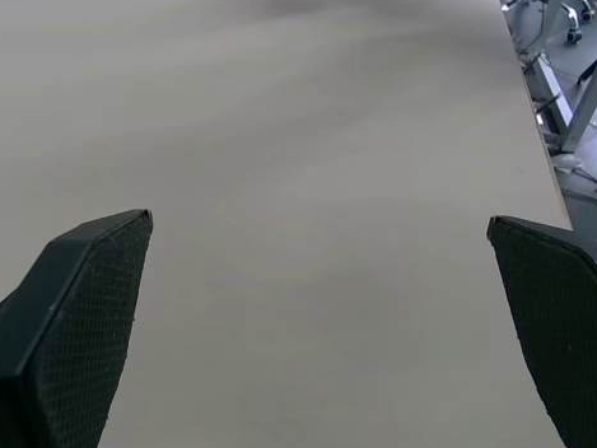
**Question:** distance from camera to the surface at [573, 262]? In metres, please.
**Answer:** Measured from the camera, the surface at [573, 262] is 0.076 m away.

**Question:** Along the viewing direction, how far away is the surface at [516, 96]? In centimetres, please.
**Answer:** The surface at [516, 96] sits 27.5 cm from the camera.

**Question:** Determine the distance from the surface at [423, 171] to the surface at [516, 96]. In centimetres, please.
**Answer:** The estimated distance from the surface at [516, 96] to the surface at [423, 171] is 9.7 cm.

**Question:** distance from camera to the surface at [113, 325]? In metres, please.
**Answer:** The camera is separated from the surface at [113, 325] by 0.078 m.

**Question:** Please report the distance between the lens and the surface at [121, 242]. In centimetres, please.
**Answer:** Looking through the camera, the surface at [121, 242] is about 8.4 cm away.

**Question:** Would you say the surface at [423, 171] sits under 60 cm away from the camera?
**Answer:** yes

